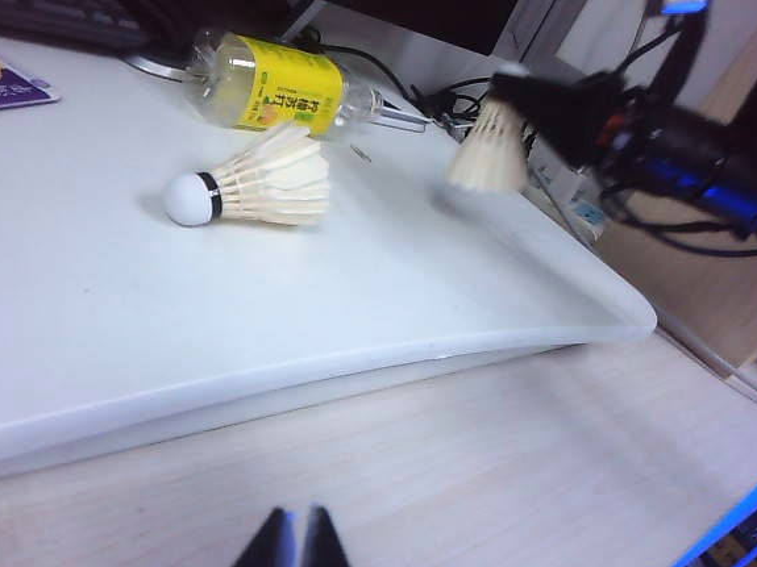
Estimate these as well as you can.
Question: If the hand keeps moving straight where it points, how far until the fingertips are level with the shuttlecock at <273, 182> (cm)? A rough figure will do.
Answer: approximately 25 cm

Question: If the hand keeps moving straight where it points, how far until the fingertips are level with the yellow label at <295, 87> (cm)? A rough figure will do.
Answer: approximately 40 cm

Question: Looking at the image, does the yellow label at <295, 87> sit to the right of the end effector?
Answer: nope

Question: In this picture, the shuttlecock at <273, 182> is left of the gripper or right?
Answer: left

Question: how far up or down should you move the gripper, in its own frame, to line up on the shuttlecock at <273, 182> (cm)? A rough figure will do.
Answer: 3 cm down

